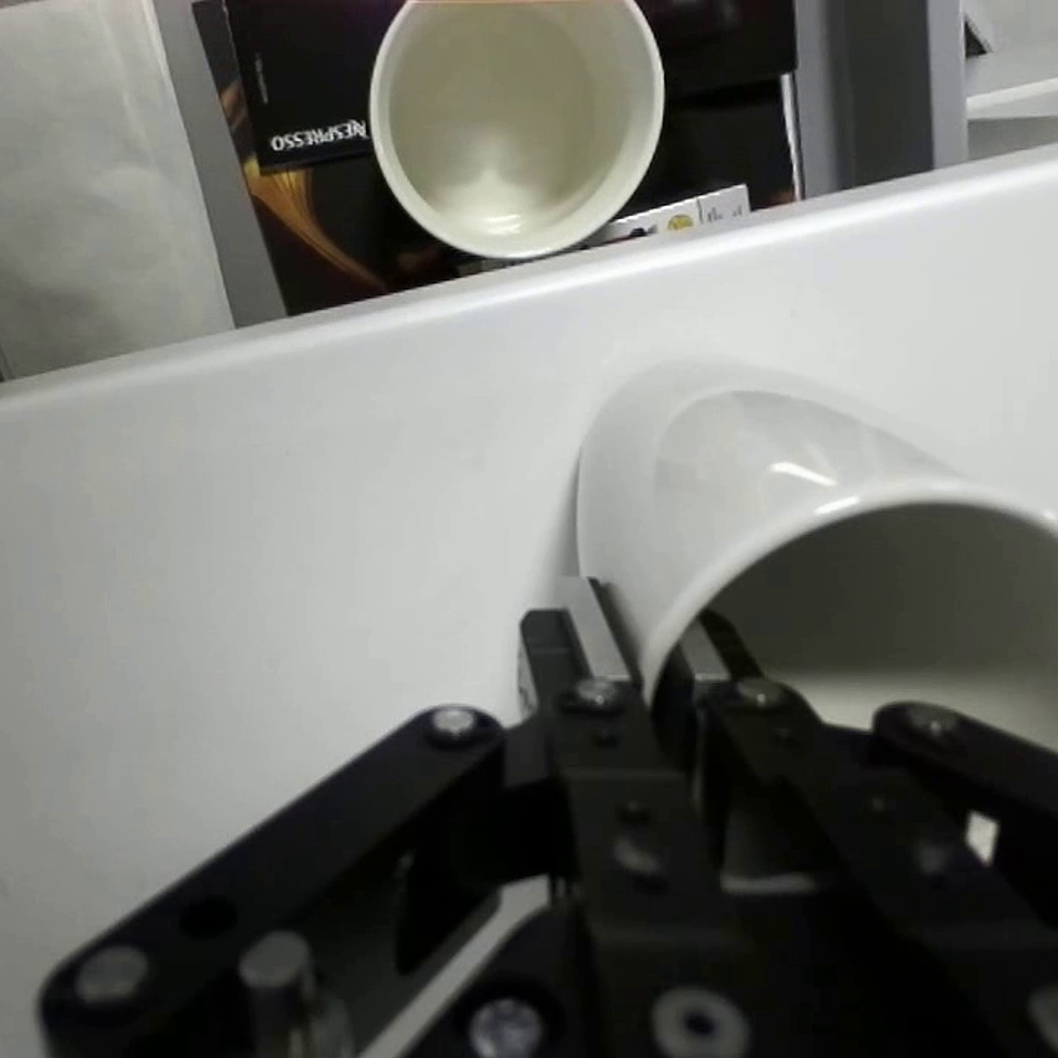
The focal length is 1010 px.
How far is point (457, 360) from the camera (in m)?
0.230
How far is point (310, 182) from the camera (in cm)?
39.9
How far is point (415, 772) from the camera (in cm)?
11.3
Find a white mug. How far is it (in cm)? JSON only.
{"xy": [519, 83], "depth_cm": 36.1}
